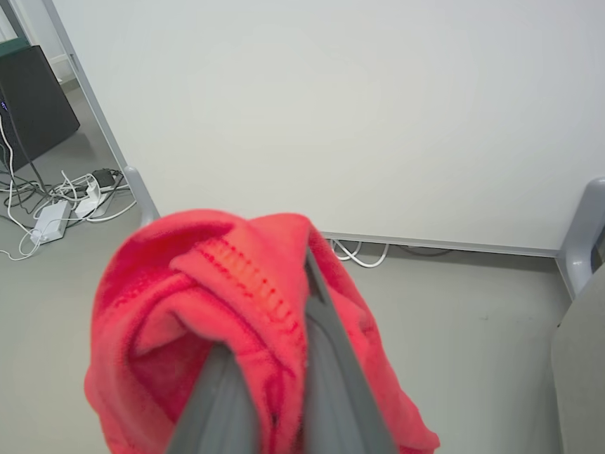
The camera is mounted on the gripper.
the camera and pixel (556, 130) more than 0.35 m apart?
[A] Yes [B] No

A

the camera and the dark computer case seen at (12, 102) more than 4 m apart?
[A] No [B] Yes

A

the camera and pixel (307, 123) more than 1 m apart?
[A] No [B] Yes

A

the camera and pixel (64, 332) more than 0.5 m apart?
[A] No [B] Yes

B

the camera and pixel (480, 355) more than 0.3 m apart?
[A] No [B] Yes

B

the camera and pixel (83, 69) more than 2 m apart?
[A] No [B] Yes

A

